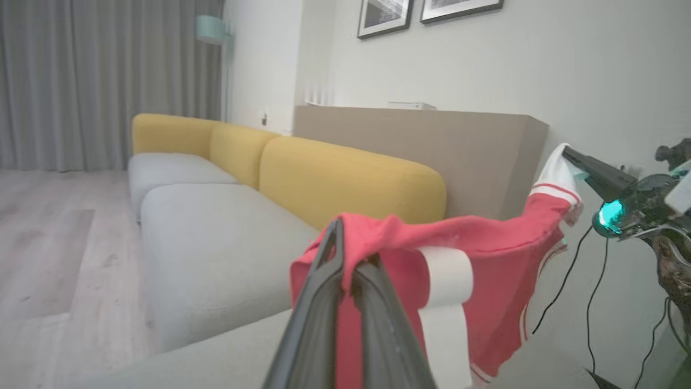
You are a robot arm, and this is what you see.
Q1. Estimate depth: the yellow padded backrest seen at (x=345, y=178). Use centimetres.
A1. 103.1

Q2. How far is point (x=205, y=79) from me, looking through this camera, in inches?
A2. 124.3

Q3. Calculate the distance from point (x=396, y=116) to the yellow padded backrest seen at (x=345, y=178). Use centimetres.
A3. 42.2

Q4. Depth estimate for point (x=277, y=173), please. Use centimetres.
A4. 149.4

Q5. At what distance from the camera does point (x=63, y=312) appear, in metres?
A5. 0.902

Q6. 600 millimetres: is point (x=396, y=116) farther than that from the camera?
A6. Yes.

